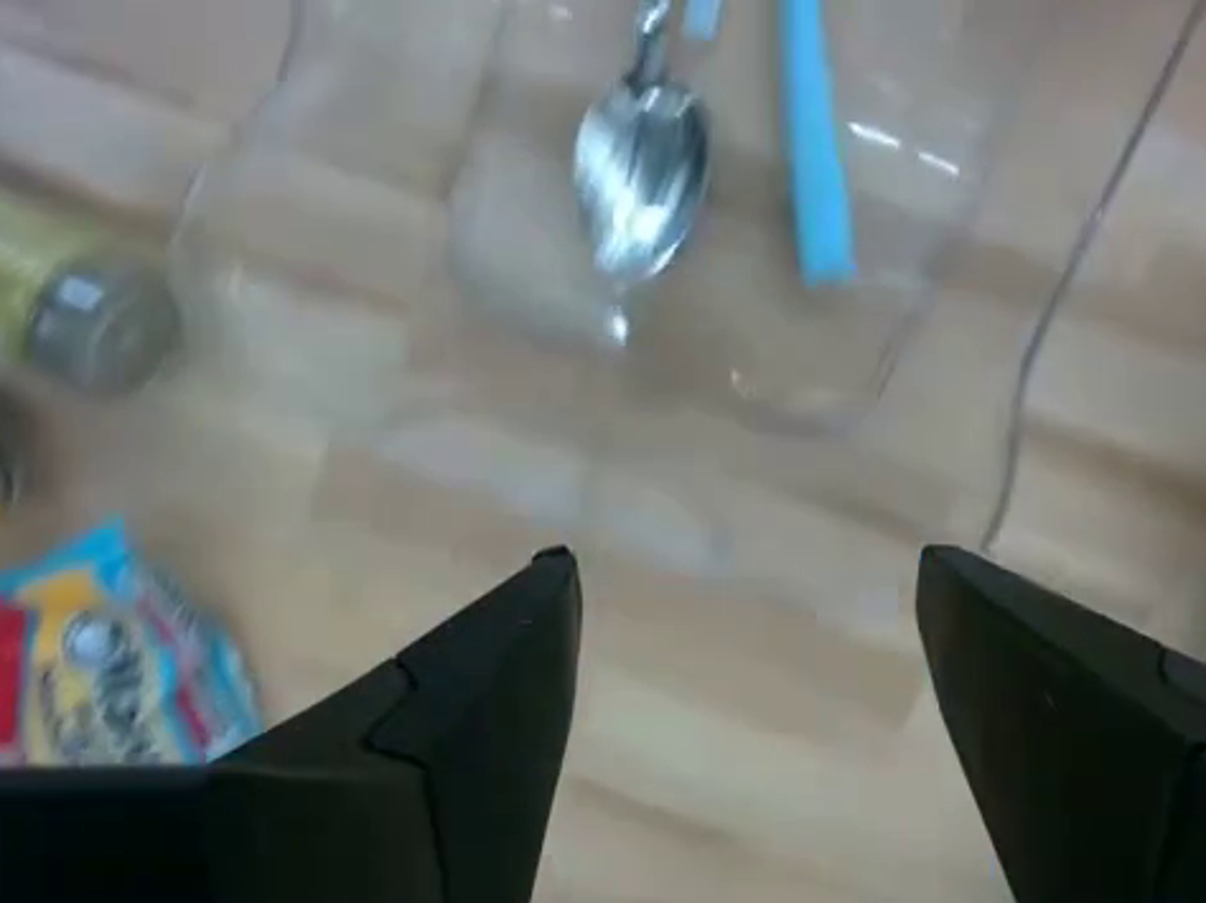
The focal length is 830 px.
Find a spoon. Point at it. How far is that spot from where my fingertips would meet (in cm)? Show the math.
Where the fingertips would meet: pixel (770, 595), depth ≈ 10.9 cm
Spoon: pixel (639, 176), depth ≈ 23.9 cm
Forward = object depth − fingertip depth = 23.9 − 10.9 = 13.0 cm
Right of the fingertips ≈ -2.5 cm
Down from the fingertips ≈ -9.9 cm
Distance = √(forward² + right² + down²) = √(13.0² + (-2.5)² + (-9.9)²) = 16.5 cm
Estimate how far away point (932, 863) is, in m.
0.29
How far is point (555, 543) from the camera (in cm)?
27.9
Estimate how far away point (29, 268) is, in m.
0.23
